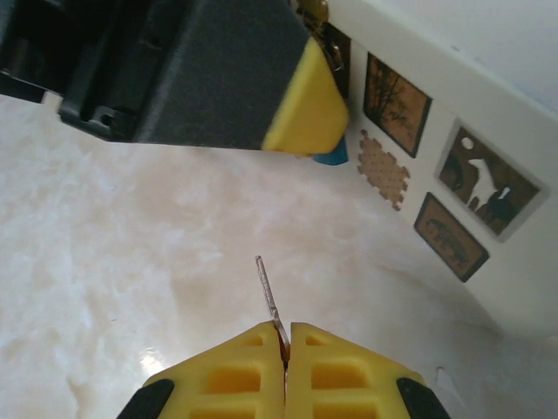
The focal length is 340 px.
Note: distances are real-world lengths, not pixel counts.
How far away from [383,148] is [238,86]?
0.059 meters

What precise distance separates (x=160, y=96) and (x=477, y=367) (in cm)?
15.7

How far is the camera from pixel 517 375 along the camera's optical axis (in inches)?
5.39

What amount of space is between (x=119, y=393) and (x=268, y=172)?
14.5 cm

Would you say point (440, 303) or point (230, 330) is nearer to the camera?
point (440, 303)

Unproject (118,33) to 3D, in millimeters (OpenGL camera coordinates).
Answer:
(-41, 46, -86)

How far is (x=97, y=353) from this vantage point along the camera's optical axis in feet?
0.625

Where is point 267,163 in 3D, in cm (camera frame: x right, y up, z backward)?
(-0.7, 3.1, -21.3)

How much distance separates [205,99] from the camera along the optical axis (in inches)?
3.69

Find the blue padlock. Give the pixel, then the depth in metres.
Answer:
(333,158), 0.134 metres

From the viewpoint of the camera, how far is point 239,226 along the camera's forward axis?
200mm

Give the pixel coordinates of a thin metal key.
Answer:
(268,295)

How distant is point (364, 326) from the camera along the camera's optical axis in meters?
0.160

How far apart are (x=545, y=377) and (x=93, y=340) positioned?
22.0 cm

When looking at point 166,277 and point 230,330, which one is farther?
point 166,277

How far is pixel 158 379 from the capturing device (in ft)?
0.211

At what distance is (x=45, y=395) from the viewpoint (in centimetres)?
18.8

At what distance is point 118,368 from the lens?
0.603ft

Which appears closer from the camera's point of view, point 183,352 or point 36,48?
point 36,48
